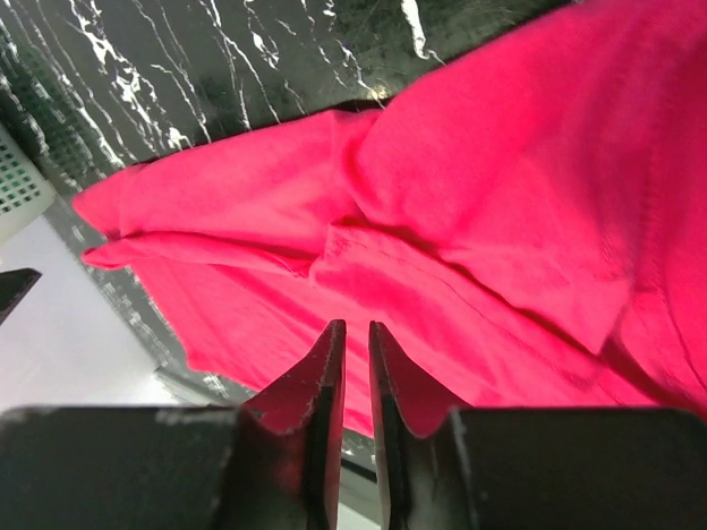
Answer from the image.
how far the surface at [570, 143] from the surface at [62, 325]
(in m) About 0.900 metres apart.
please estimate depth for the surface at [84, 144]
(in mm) I'd say 451 millimetres.
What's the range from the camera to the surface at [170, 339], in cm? The surface at [170, 339] sits about 68.8 centimetres away.
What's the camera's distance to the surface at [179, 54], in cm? The depth is 27.9 centimetres.
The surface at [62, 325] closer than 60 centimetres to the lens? No.
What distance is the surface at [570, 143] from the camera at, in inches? Its depth is about 5.8 inches.
